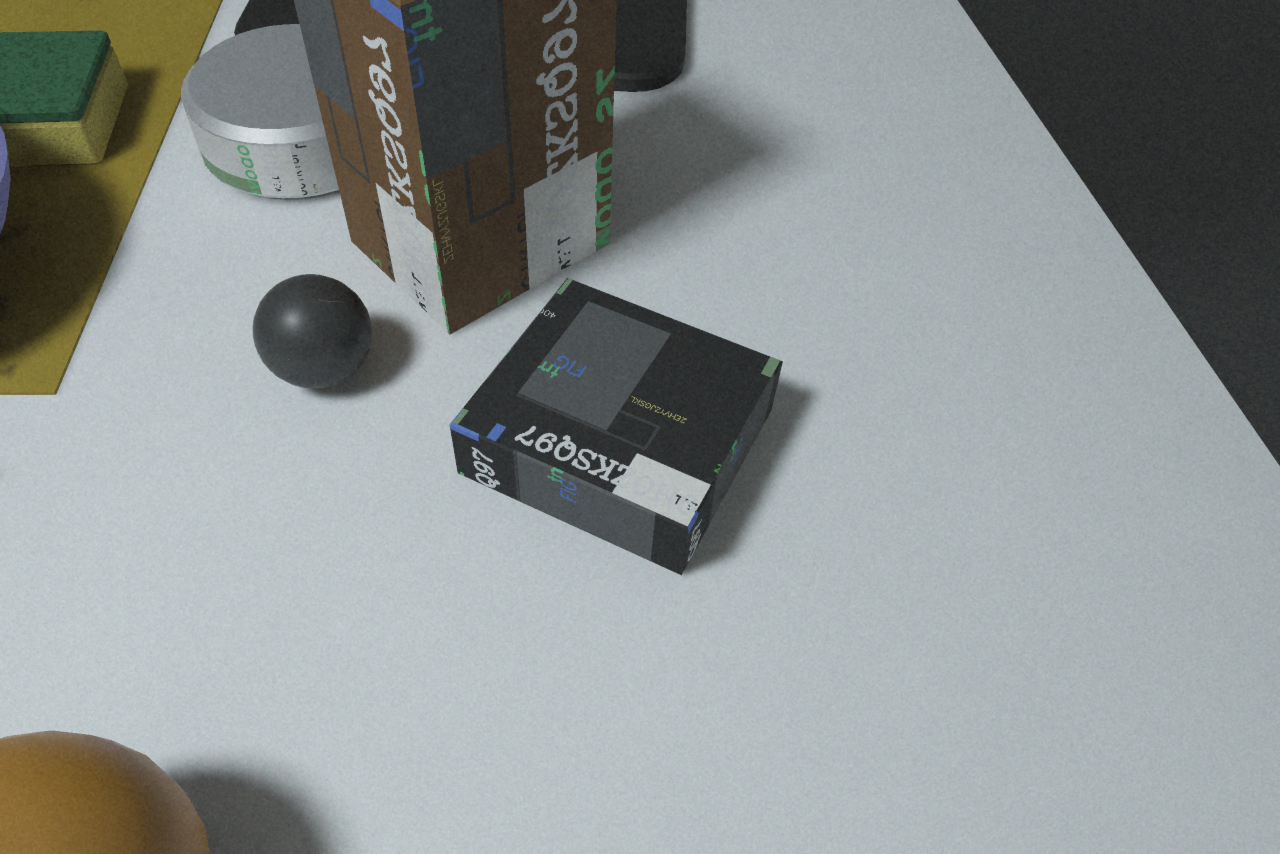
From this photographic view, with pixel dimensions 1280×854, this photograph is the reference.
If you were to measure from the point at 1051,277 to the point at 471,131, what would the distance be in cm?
24.5

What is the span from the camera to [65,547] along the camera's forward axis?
1.036 ft

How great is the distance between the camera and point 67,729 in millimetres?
280

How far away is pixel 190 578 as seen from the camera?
0.31 m

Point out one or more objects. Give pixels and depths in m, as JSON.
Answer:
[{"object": "ball", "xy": [312, 331], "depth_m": 0.331}, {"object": "can", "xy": [260, 115], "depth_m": 0.400}]

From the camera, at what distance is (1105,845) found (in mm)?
274

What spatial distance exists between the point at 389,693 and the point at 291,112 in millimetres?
242

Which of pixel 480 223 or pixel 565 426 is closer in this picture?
pixel 565 426

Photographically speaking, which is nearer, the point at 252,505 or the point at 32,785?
the point at 32,785

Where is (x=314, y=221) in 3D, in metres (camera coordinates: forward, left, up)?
(0.415, 0.135, 0.085)

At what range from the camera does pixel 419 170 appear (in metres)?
0.32

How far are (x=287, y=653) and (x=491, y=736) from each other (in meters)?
0.07

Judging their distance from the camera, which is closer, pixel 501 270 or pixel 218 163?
pixel 501 270

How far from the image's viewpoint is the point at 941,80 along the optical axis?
501 millimetres

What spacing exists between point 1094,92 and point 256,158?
75.71 inches

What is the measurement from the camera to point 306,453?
342 millimetres

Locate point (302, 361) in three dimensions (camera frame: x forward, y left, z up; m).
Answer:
(0.334, 0.113, 0.022)

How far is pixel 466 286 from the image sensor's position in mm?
367
